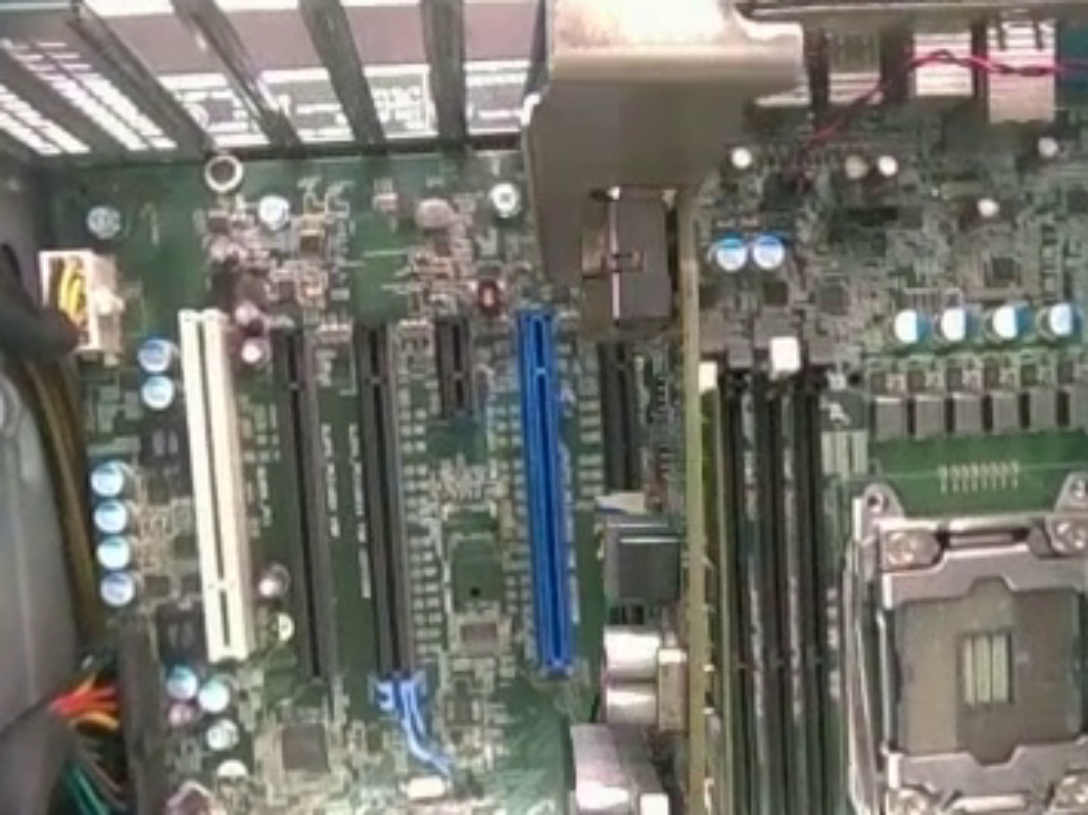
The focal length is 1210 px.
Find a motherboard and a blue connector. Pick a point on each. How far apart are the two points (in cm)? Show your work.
Motherboard: pixel (1003, 375), depth ≈ 31.8 cm
Blue connector: pixel (553, 592), depth ≈ 30.8 cm
Difference across the image ≈ 13.2 cm
Depth difference = 31.8 − 30.8 = 1.0 cm
Total distance = √(difference across the image² + depth difference²) = √(13.2² + 1.0²) = 13.2 cm
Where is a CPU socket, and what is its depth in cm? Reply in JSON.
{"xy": [982, 644], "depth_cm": 32.3}
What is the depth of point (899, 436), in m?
0.317
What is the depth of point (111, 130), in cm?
26.9
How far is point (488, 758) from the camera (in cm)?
31.9
